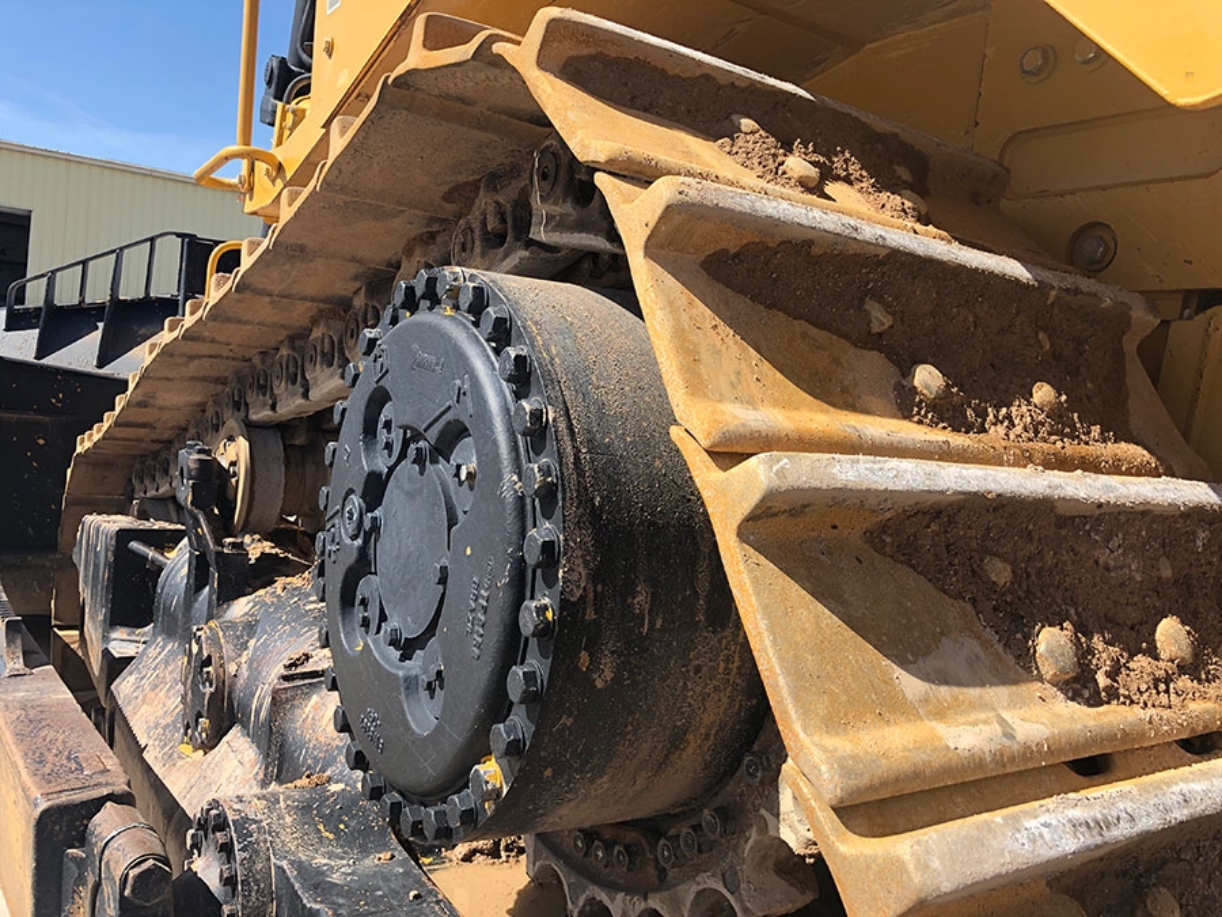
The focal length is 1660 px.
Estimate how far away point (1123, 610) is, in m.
1.57
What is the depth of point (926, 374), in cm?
158.4
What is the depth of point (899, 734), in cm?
135.9
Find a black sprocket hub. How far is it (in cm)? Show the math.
Position in the image: (524, 571)
Edge pixels: (463, 273), (573, 823)
Apparent size = √((573 − 463)² + (823 − 273)²) = 561 px
Actual size ≈ 56.0 cm
Distance = focal length × actual size / apparent size = 1660 × 56.0 / 561 = 165.7 cm
